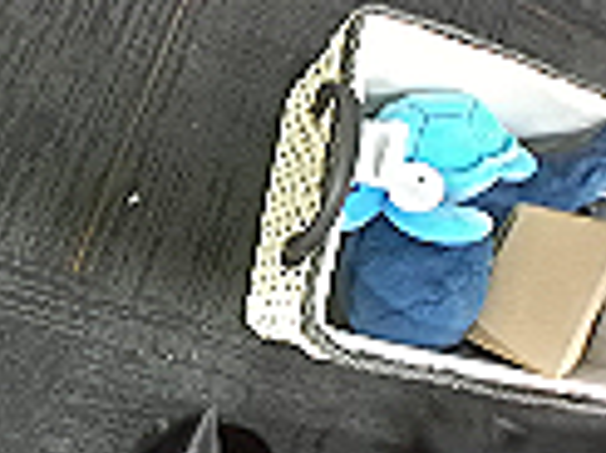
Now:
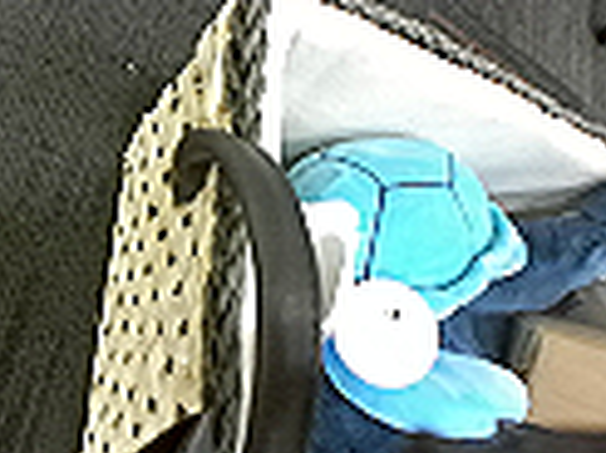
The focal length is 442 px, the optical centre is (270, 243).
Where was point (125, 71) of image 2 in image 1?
[286, 54]
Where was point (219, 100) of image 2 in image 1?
[337, 69]
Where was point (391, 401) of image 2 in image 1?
[413, 220]
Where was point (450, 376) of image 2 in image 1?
[450, 212]
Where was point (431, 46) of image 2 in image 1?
[456, 38]
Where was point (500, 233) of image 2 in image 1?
[506, 149]
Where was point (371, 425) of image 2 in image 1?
[401, 238]
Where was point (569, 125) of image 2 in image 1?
[565, 83]
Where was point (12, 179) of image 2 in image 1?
[227, 115]
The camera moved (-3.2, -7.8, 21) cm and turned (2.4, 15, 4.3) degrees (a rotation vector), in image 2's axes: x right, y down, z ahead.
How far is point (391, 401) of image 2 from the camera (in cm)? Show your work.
Match in image 1: (413, 220)
Lens distortion: small
Corrected for the turn = (413, 220) rotated by (-2.4, -15, -4.3) degrees = (291, 233)
Parallax in y = 233 − 401 = -168 px
Pixels from centre = 233 − 243 = -10 px
Depth = (focal length × move down − pixels from centre × move ahead) ÷ parallax = (442 × (-7.8) − (-10) × 21) ÷ (-168) = (-3447.6 − (-210)) ÷ (-168) = -3237.6 ÷ (-168) = 19.3 cm
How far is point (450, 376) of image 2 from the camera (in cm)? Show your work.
Match in image 1: (450, 212)
Lens distortion: small
Corrected for the turn = (450, 212) rotated by (-2.4, -15, -4.3) degrees = (323, 224)
Parallax in y = 224 − 376 = -152 px
Pixels from centre = 224 − 243 = -19 px
Depth = (focal length × move down − pixels from centre × move ahead) ÷ parallax = (442 × (-7.8) − (-19) × 21) ÷ (-152) = (-3447.6 − (-399)) ÷ (-152) = -3048.6 ÷ (-152) = 20.1 cm
